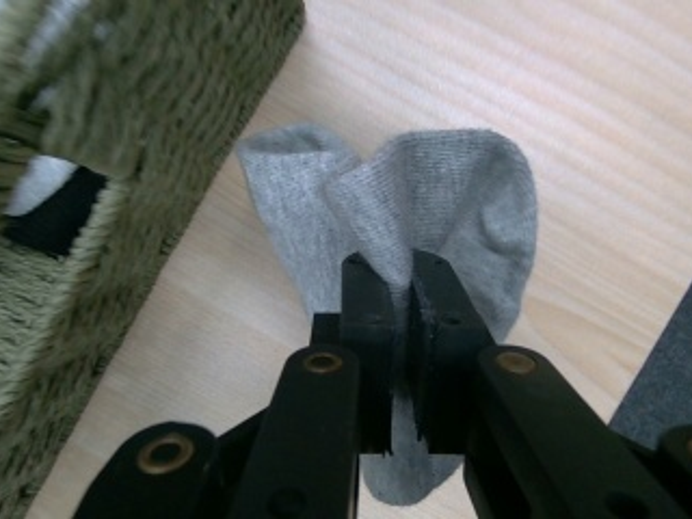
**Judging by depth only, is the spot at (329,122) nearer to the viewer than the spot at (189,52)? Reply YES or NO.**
NO.

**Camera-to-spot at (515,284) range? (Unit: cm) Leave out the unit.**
13.6

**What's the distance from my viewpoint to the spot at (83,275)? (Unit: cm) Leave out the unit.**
12.7

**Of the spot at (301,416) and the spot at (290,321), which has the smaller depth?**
spot at (301,416)

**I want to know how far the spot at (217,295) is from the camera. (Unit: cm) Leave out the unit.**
19.3

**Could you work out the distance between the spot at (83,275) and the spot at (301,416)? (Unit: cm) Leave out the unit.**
9.4

